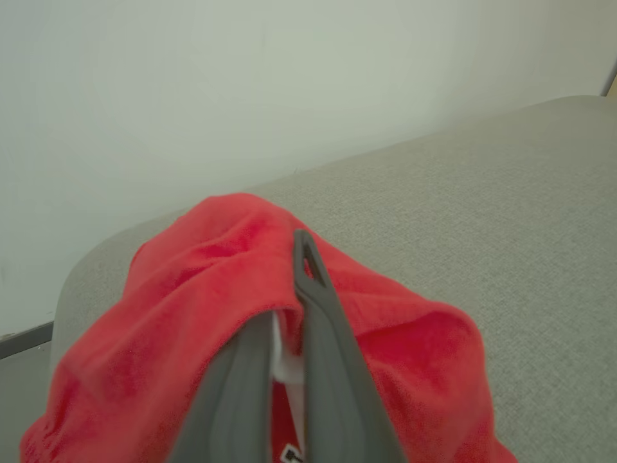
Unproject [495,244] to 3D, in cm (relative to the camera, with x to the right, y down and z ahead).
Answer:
(15.5, 1.2, 28.2)

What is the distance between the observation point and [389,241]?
29.1 cm

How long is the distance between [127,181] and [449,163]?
0.508m

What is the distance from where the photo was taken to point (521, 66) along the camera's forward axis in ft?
2.699

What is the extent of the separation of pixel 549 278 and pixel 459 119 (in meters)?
0.674

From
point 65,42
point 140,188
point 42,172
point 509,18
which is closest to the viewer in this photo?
point 65,42

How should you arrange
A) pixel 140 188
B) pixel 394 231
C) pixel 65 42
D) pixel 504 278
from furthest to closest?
1. pixel 140 188
2. pixel 65 42
3. pixel 394 231
4. pixel 504 278

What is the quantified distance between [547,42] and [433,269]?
2.836 ft

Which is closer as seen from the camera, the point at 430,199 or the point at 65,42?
the point at 430,199

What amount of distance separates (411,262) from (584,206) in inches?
7.20

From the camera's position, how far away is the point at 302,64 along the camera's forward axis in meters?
0.578

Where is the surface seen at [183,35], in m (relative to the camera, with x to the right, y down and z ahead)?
(-0.184, -0.289, 0.469)

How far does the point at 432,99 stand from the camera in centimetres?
75.7

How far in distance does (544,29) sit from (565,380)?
0.895 metres

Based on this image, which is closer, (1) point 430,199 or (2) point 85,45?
(1) point 430,199

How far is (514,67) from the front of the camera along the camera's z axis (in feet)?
2.668

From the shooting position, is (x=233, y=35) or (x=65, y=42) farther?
(x=233, y=35)

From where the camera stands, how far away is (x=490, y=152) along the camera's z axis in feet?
1.378

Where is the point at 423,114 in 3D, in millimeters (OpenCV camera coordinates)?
(256, -263, 769)

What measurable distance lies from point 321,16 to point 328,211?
0.393 metres

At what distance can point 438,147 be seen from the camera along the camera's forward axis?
1.471 feet

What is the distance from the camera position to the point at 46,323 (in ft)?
1.966

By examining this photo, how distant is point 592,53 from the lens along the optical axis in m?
0.922
